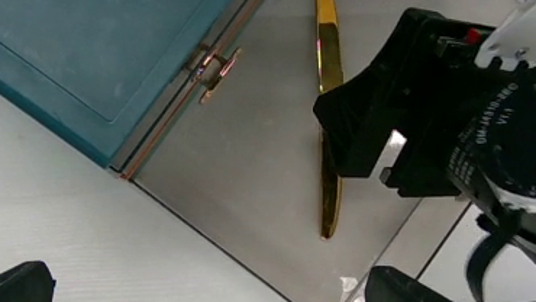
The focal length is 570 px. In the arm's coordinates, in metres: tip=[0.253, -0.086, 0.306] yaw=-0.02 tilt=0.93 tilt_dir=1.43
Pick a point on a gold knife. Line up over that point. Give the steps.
Gold knife: pixel (326, 12)
Going straight down, the gripper lands at: (163, 245)
Gap right in the picture ≈ 0.125 m
Gap up in the picture ≈ 0.185 m
Picture right, in the arm's axes = (cos(yaw), sin(yaw)) = (cos(-0.02), sin(-0.02)) = (1.000, -0.020)
Picture up, in the arm's axes = (-sin(yaw), cos(yaw)) = (0.020, 1.000)
Move = gap right · picture right + gap up · picture up = 0.125 · (1.000, -0.020) + 0.185 · (0.020, 1.000) = (0.129, 0.182) m
Target = tip + move = (0.253, -0.086) + (0.129, 0.182) = (0.382, 0.096) m
Distance to move = √(0.129² + 0.182²) = 0.223 m
Lined up before moving (within 0.02 m)? 0.223 ≥ 0.02, so no
